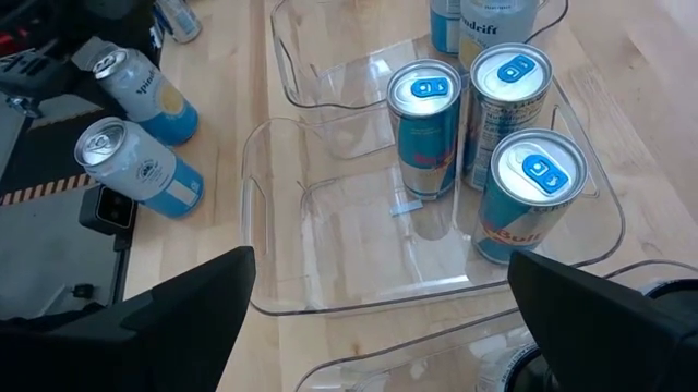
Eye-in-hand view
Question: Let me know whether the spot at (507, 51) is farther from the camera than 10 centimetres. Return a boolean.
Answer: True

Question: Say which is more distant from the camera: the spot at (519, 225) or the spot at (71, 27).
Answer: The spot at (71, 27)

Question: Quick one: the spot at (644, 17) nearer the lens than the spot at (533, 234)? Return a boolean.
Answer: False

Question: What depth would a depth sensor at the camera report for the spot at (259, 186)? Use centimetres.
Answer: Around 41.7 centimetres

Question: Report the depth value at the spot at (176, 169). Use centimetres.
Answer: Around 38.3 centimetres

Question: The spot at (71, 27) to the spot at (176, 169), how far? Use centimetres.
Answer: Around 15.5 centimetres

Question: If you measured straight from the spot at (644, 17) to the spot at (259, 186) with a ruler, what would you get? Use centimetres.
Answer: Around 47.4 centimetres

